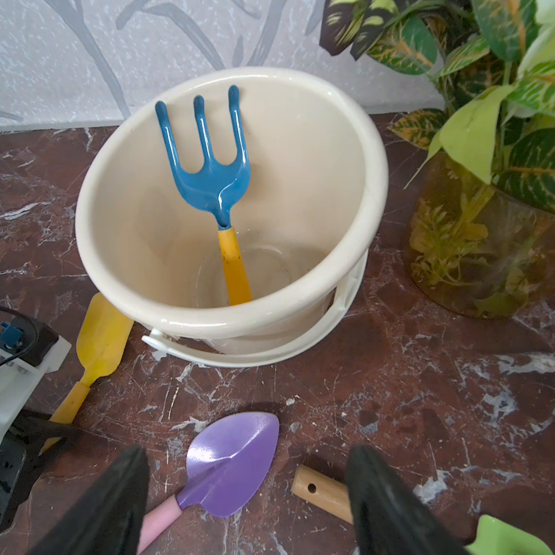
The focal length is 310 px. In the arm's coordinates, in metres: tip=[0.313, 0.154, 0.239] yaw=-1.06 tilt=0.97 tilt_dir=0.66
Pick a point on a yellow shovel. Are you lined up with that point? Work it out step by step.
Yellow shovel: pixel (103, 336)
Going straight down, the gripper lands at: (296, 459)
Gap right in the image ≈ -0.215 m
Gap up in the image ≈ 0.115 m
Image right, in the arm's axes = (cos(yaw), sin(yaw)) = (cos(-1.06), sin(-1.06)) = (0.489, -0.872)
Image up, in the arm's axes = (-sin(yaw), cos(yaw)) = (0.872, 0.489)
Move = gap right × image right + gap up × image up = -0.215 × (0.489, -0.872) + 0.115 × (0.872, 0.489) = (-0.005, 0.244) m
New position = tip + move = (0.313, 0.154) + (-0.005, 0.244) = (0.308, 0.398) m
Length of the move = √((-0.005)² + 0.244²) = 0.244 m
Lined up (within 0.02 m)? 0.244 ≥ 0.02, so no
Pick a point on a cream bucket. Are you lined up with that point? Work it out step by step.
Cream bucket: pixel (306, 216)
Going straight down, the gripper lands at: (296, 459)
Gap right in the image ≈ 0.029 m
Gap up in the image ≈ 0.220 m
Image right, in the arm's axes = (cos(yaw), sin(yaw)) = (cos(-1.06), sin(-1.06)) = (0.489, -0.872)
Image up, in the arm's axes = (-sin(yaw), cos(yaw)) = (0.872, 0.489)
Move = gap right × image right + gap up × image up = 0.029 × (0.489, -0.872) + 0.220 × (0.872, 0.489) = (0.206, 0.082) m
New position = tip + move = (0.313, 0.154) + (0.206, 0.082) = (0.519, 0.236) m
Length of the move = √(0.206² + 0.082²) = 0.222 m
Lined up (within 0.02 m)? 0.222 ≥ 0.02, so no
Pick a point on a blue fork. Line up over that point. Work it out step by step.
Blue fork: pixel (211, 189)
Going straight down, the gripper lands at: (296, 459)
Gap right in the image ≈ -0.057 m
Gap up in the image ≈ 0.204 m
Image right, in the arm's axes = (cos(yaw), sin(yaw)) = (cos(-1.06), sin(-1.06)) = (0.489, -0.872)
Image up, in the arm's axes = (-sin(yaw), cos(yaw)) = (0.872, 0.489)
Move = gap right × image right + gap up × image up = -0.057 × (0.489, -0.872) + 0.204 × (0.872, 0.489) = (0.150, 0.149) m
New position = tip + move = (0.313, 0.154) + (0.150, 0.149) = (0.463, 0.303) m
Length of the move = √(0.150² + 0.149²) = 0.211 m
Lined up before moving (within 0.02 m)? 0.211 ≥ 0.02, so no
